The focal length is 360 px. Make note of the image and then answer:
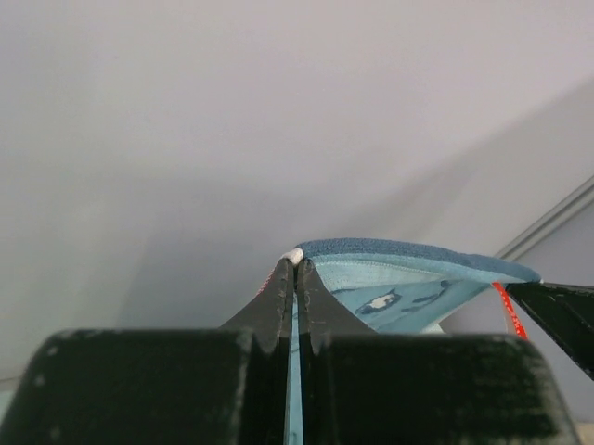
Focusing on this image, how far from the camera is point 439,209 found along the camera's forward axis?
1.611 ft

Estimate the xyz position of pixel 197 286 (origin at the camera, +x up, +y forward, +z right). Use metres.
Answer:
(-0.070, 0.394, -0.114)

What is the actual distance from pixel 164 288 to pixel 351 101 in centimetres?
25.7

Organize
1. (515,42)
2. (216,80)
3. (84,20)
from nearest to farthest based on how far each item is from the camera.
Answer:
(84,20), (216,80), (515,42)

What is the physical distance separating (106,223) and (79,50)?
13.3cm

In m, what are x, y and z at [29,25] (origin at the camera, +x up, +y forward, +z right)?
(0.092, 0.169, -0.128)

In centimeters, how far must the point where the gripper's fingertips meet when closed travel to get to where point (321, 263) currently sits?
1.1

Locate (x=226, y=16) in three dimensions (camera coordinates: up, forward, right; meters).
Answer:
(0.116, 0.203, -0.042)

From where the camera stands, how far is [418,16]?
255mm

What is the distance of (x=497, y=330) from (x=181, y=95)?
836 millimetres

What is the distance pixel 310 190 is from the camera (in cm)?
34.8

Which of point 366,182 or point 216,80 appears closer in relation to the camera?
point 216,80

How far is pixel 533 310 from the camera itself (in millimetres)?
279

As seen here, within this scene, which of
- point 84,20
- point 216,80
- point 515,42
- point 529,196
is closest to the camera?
point 84,20

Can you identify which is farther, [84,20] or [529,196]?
[529,196]

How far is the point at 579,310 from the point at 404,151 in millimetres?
197

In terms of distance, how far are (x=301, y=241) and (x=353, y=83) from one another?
188 millimetres

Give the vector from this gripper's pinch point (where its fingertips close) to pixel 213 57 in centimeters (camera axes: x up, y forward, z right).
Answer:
(11.6, 6.7, -5.1)

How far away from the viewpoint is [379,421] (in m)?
0.030

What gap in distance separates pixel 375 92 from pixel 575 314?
0.737ft

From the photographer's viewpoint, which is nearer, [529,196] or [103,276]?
[103,276]

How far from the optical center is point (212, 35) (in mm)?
207

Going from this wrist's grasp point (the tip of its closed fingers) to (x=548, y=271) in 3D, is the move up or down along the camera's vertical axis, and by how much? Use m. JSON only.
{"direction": "down", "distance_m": 0.081}

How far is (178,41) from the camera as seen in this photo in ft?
0.660

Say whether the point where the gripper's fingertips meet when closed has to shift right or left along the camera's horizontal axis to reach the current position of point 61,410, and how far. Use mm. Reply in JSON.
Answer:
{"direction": "left", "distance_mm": 18}

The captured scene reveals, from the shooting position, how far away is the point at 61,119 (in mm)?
206

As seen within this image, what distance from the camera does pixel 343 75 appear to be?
26.6 centimetres
